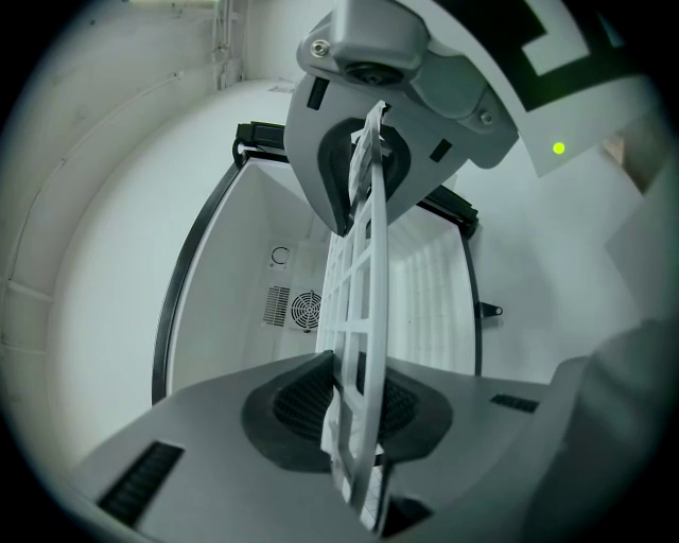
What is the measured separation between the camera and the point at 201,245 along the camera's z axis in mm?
144

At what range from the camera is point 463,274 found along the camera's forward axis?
27.4cm

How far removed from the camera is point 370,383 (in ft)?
0.21

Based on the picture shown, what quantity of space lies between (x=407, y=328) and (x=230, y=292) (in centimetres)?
40.3

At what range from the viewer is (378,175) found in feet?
0.26

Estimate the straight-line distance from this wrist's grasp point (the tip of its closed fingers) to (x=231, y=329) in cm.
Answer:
23.3

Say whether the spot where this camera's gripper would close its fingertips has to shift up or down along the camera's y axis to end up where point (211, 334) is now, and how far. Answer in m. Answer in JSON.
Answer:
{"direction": "down", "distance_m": 0.030}

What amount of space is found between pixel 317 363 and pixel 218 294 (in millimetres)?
182

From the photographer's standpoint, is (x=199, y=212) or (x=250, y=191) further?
(x=250, y=191)

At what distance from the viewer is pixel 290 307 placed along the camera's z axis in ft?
1.15

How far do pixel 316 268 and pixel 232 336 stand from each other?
23.9 cm

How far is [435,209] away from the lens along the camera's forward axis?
28.5 centimetres

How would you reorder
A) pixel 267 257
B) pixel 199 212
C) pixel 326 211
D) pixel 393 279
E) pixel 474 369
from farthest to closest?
pixel 393 279
pixel 267 257
pixel 474 369
pixel 199 212
pixel 326 211

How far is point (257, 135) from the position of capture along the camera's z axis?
0.595 feet

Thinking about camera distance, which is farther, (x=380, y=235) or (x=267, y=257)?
(x=267, y=257)

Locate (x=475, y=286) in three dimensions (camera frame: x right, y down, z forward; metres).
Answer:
(0.277, 0.032, 0.273)

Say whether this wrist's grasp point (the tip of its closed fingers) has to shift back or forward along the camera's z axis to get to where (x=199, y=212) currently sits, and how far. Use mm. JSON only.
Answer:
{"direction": "forward", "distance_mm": 45}

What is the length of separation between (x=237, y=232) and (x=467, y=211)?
1.440 feet

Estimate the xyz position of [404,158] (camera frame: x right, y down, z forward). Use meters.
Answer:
(0.030, -0.054, 0.065)

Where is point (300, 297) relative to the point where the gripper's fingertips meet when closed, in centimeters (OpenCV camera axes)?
(-10.2, 0.8, 25.5)

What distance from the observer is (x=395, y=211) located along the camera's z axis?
93 mm

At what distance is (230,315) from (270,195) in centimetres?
21.9

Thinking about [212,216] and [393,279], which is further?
[393,279]

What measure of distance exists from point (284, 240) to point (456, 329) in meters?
0.44

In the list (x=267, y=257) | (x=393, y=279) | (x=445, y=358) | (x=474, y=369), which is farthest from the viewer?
(x=393, y=279)

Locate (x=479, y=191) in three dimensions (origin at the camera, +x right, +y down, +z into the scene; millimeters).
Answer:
(333, -194, 293)

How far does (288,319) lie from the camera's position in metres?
0.34
